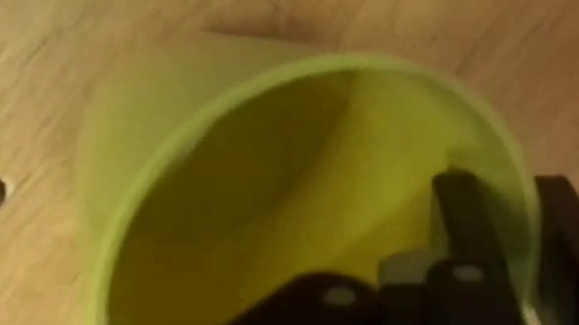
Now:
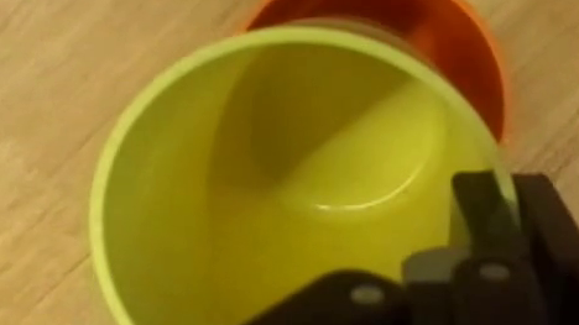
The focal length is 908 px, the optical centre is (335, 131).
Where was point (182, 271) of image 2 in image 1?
out of view
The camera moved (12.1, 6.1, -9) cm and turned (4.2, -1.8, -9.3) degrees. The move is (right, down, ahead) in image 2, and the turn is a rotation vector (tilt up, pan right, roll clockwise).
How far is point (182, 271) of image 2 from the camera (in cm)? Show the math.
Match in image 1: out of view, so can't triangulate
Estimated depth ≈ 19.4 cm
